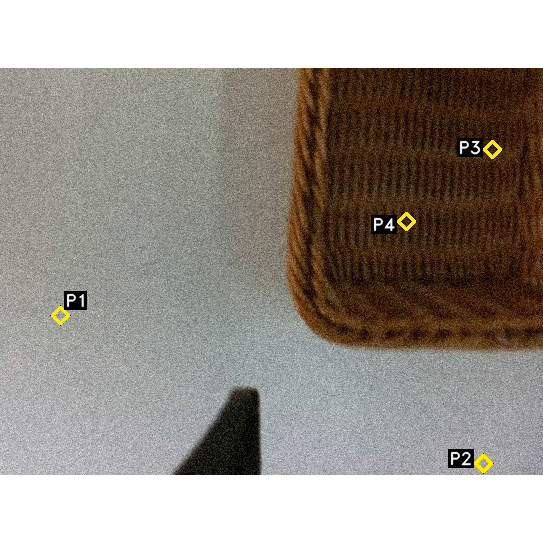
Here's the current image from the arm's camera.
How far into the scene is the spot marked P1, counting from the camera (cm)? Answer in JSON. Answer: {"value_cm": 27.2}
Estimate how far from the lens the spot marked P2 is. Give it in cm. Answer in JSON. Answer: {"value_cm": 32.1}
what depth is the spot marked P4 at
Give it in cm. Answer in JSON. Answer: {"value_cm": 29.7}
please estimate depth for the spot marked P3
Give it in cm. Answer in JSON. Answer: {"value_cm": 30.7}
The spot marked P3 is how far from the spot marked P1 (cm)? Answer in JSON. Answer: {"value_cm": 25.8}
